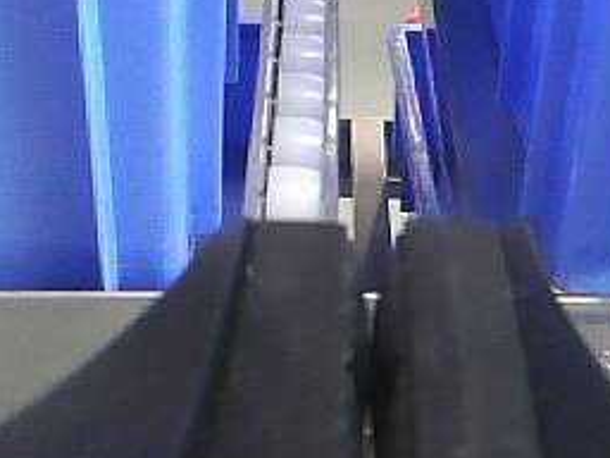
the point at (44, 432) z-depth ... 8 cm.
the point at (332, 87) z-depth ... 48 cm.
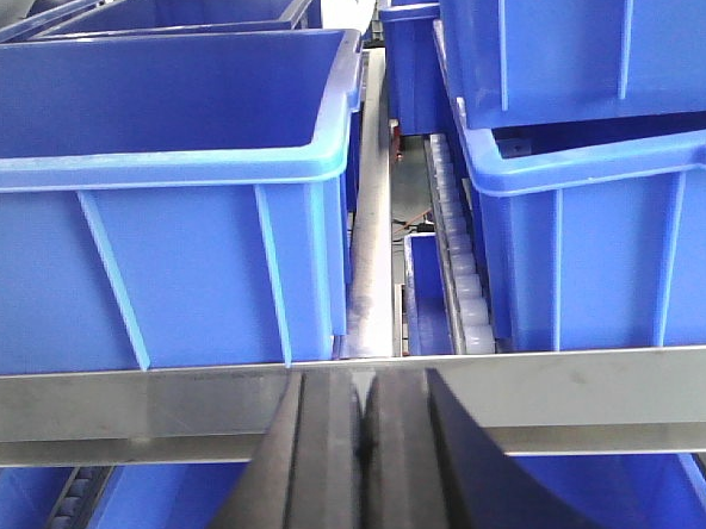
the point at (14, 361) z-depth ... 41 cm.
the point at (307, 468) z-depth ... 9 cm.
